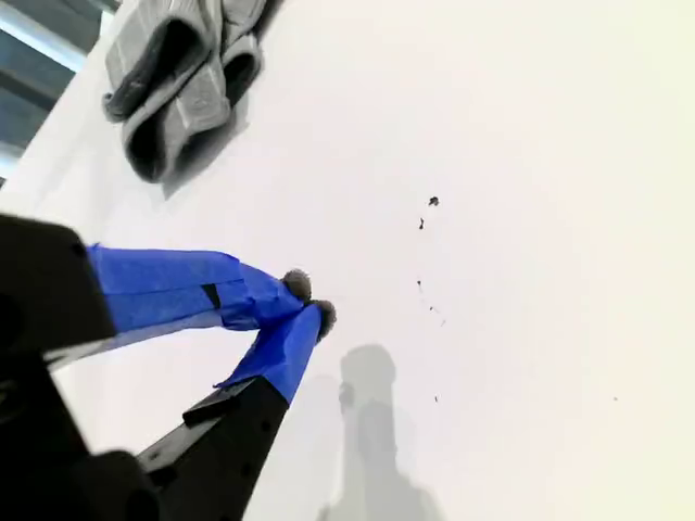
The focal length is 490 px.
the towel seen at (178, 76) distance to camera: 32.0 cm
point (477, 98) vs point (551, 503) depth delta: 6.0 cm
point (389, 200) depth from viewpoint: 18.6 cm
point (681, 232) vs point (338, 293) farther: Point (338, 293)
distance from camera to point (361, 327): 17.3 cm
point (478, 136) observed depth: 16.9 cm
